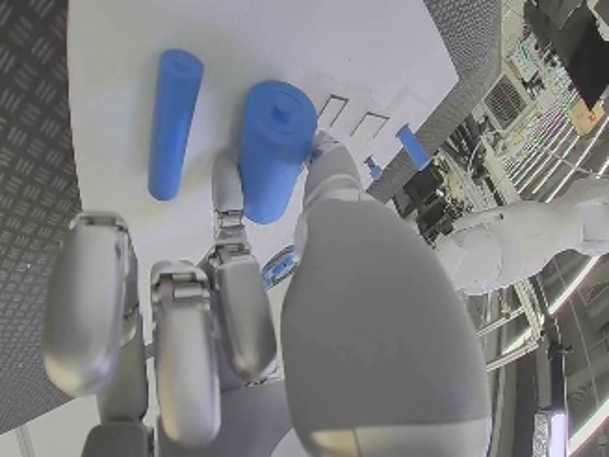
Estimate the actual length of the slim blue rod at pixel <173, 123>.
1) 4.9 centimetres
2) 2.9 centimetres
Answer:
1
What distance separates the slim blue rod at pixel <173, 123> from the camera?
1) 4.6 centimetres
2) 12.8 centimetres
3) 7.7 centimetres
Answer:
3
